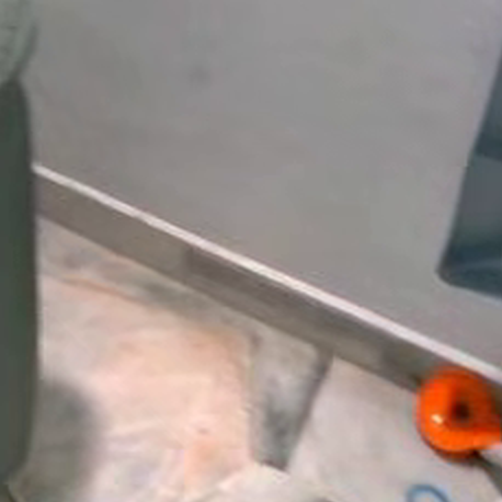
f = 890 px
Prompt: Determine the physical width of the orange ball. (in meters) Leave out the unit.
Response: 0.086

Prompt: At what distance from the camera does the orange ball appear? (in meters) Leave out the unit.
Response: 0.984

